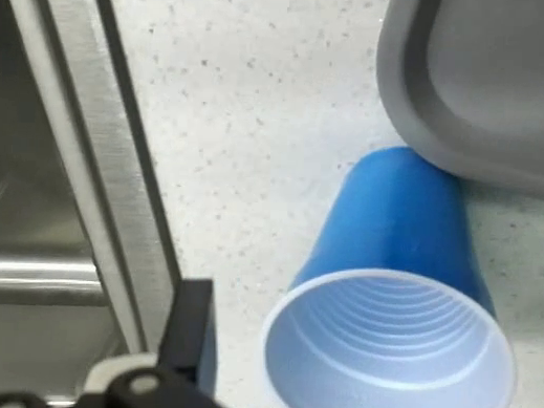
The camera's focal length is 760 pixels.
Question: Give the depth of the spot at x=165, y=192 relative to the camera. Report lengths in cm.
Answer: 39.7 centimetres.

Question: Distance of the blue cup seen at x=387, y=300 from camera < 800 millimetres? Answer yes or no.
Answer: Yes.

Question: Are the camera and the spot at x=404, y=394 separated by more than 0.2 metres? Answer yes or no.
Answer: Yes.

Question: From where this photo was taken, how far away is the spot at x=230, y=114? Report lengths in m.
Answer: 0.363 metres.

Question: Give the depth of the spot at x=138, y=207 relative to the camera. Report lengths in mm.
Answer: 401 millimetres.

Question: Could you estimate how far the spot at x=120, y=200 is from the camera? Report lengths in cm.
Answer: 40.0 centimetres.

